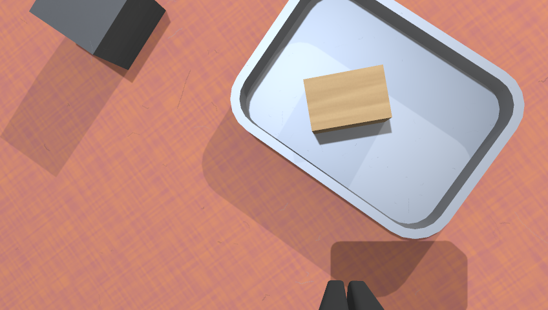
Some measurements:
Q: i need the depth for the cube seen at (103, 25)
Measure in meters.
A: 0.23 m
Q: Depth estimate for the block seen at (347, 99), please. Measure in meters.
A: 0.22 m
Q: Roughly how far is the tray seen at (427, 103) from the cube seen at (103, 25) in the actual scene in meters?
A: 0.17 m
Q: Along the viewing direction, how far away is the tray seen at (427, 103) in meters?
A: 0.24 m
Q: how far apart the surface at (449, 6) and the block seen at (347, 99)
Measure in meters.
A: 0.08 m
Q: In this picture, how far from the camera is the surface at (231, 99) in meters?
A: 0.24 m
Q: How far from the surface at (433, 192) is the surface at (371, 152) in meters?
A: 0.04 m
